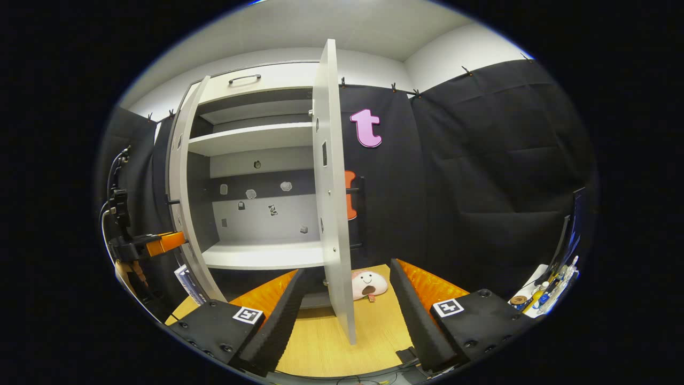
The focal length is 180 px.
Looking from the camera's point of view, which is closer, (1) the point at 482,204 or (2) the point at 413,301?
(2) the point at 413,301

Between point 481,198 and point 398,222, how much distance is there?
46.6 cm

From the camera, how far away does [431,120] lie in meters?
0.829

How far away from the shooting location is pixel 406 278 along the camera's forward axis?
0.105m

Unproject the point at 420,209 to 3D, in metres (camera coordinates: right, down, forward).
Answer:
(0.404, 0.075, 0.829)

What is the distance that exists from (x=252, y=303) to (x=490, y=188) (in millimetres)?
940

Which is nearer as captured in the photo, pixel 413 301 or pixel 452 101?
pixel 413 301

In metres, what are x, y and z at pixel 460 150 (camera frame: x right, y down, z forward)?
(0.626, -0.277, 0.721)

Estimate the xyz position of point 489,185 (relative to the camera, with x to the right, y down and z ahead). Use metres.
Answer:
(0.712, -0.060, 0.606)

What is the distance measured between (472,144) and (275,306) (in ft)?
3.229

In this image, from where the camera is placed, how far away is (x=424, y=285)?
9.1cm

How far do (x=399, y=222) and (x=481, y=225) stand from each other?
0.450m

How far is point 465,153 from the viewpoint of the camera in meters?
0.702

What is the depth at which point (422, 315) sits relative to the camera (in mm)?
59

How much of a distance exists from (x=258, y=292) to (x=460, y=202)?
955 mm

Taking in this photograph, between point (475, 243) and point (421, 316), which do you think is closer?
point (421, 316)

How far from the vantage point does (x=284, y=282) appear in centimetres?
11.5

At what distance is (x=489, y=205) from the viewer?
60.8 cm

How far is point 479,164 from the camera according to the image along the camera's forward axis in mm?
643

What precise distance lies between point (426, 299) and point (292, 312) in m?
0.088

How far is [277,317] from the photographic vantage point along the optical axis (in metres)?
0.065
